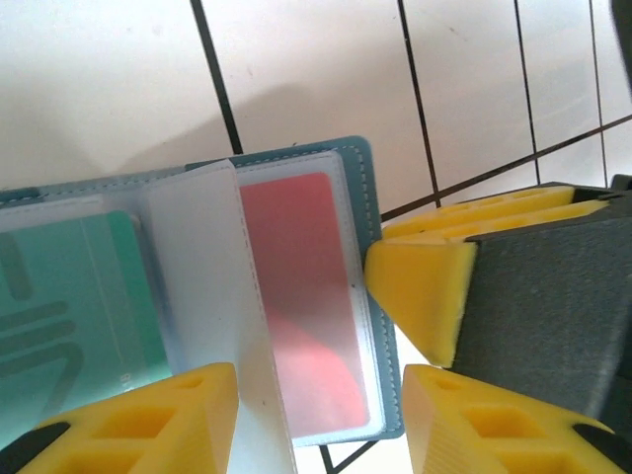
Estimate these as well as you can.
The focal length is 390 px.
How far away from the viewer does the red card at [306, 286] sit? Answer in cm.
It's about 12.3 cm away.
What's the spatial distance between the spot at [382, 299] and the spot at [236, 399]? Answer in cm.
The distance is about 5.0 cm.
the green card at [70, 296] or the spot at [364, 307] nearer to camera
The closer one is the green card at [70, 296].
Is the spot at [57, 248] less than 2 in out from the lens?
No.
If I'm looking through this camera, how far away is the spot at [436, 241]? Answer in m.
Maybe 0.101 m.
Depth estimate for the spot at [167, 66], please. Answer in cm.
About 12.7 cm from the camera.
